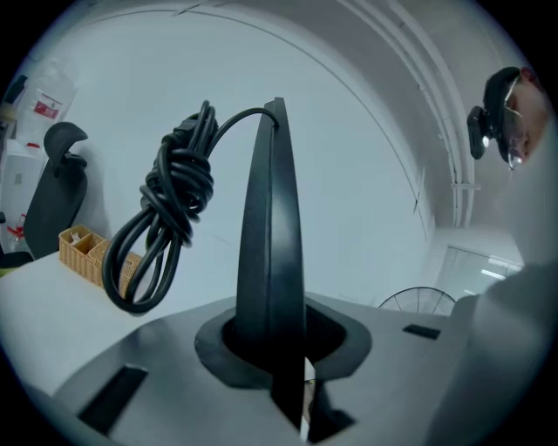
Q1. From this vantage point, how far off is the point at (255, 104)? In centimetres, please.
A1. about 38.4 cm

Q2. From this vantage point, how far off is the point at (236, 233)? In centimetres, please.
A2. about 44.8 cm

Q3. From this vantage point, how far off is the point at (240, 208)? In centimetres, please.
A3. about 43.8 cm

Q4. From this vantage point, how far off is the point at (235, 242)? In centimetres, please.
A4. about 45.1 cm

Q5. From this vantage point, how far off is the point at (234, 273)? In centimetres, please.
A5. about 46.3 cm

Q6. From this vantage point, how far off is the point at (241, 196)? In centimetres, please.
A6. about 43.2 cm

